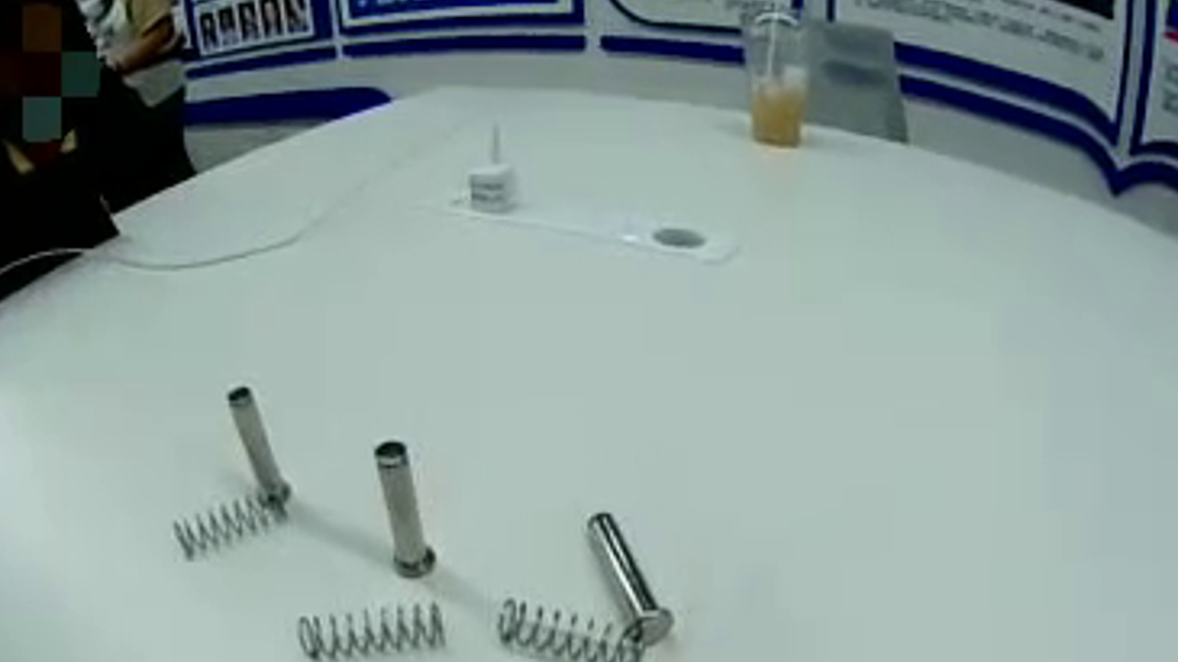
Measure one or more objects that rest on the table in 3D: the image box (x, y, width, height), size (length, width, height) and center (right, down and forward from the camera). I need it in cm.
1. metal pin: [374, 442, 62, 136], [1.3, 0.7, 5.7], [-6.7, 6.8, 23.4] cm

